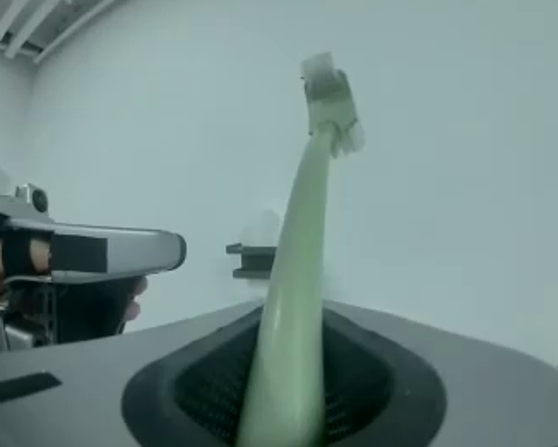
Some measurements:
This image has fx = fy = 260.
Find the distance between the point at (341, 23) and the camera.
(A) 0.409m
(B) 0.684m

(B) 0.684m

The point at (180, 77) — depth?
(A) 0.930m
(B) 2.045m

(A) 0.930m

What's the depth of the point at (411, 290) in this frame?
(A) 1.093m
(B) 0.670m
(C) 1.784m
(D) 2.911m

(B) 0.670m

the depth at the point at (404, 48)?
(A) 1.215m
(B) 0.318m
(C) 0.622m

(C) 0.622m

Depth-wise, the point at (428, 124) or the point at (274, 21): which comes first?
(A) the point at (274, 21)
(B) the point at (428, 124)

(B) the point at (428, 124)

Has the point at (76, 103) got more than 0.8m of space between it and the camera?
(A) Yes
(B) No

(A) Yes

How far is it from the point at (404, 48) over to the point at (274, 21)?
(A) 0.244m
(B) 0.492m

(B) 0.492m

